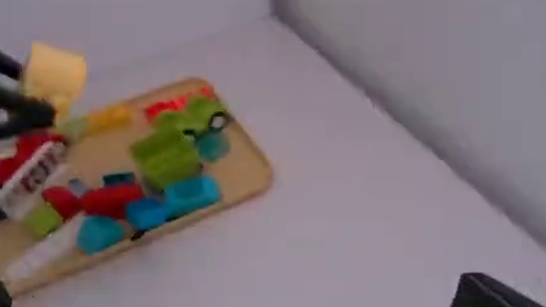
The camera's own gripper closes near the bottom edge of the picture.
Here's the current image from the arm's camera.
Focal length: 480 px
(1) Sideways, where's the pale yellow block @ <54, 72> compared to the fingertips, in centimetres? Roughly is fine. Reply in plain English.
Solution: Lining my fingers up with the pale yellow block @ <54, 72> takes a sideways move of 10cm to the left.
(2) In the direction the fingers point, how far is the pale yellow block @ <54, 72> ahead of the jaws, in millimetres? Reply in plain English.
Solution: In the gripper's forward direction, the gap from the tips to the pale yellow block @ <54, 72> measures 194mm.
